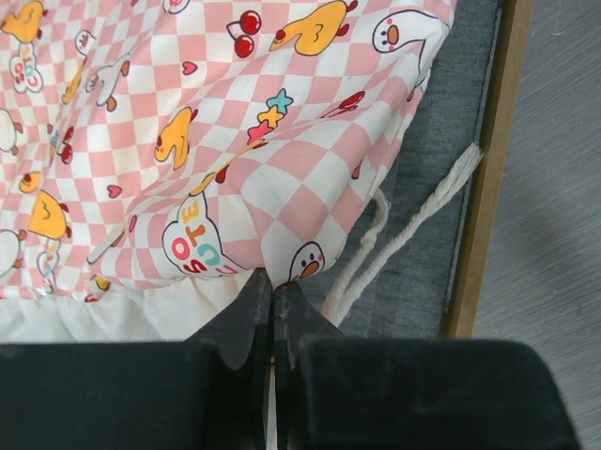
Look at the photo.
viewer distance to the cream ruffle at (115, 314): 11.4 in
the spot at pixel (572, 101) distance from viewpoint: 13.5 in
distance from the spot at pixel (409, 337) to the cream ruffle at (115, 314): 8.5 in
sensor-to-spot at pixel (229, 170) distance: 5.5 in
